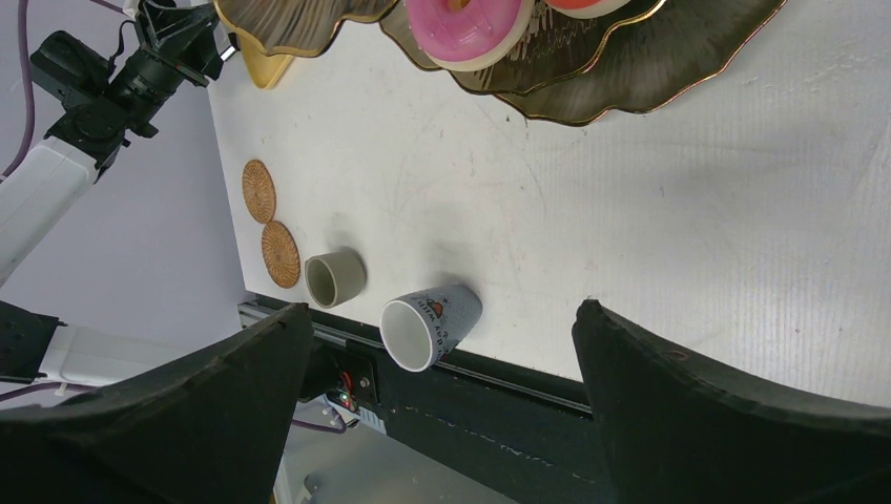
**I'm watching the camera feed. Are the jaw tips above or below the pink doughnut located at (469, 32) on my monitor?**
below

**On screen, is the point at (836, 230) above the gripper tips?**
yes

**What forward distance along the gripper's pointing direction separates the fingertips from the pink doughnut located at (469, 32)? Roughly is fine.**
~14 centimeters

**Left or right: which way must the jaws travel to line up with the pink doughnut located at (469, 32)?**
right

